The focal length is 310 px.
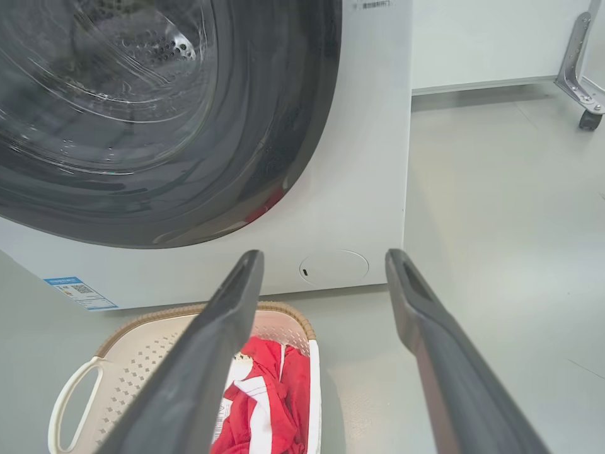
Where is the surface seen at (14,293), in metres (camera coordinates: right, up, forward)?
(-0.622, -0.144, 0.699)

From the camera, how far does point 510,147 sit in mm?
675

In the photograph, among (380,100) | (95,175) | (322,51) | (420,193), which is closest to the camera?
(322,51)

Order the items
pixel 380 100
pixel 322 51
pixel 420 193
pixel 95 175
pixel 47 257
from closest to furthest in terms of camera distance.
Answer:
pixel 322 51 < pixel 380 100 < pixel 95 175 < pixel 47 257 < pixel 420 193

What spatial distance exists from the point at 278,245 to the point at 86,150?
233 millimetres

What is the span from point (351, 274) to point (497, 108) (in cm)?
68.4

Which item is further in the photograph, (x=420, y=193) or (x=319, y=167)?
(x=420, y=193)

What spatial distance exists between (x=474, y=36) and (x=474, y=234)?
0.50 m

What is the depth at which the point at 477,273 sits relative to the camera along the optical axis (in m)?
0.49

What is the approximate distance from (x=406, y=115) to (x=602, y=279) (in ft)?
1.50

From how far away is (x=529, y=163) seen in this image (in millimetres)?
630

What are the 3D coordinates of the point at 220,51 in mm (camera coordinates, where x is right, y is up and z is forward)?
(-62, 132, 235)

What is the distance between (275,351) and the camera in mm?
396

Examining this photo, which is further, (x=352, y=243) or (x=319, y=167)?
(x=352, y=243)

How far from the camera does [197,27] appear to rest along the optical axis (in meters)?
0.25

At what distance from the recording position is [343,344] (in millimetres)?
465

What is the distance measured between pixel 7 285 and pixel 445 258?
93.4 centimetres

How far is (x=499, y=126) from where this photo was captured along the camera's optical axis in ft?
2.40

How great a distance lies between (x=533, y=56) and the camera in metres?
0.70

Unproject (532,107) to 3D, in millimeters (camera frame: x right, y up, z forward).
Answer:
(621, 325, 760)

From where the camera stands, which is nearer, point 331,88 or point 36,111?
point 331,88

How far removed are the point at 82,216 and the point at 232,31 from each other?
0.874ft

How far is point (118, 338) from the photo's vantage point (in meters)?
0.42
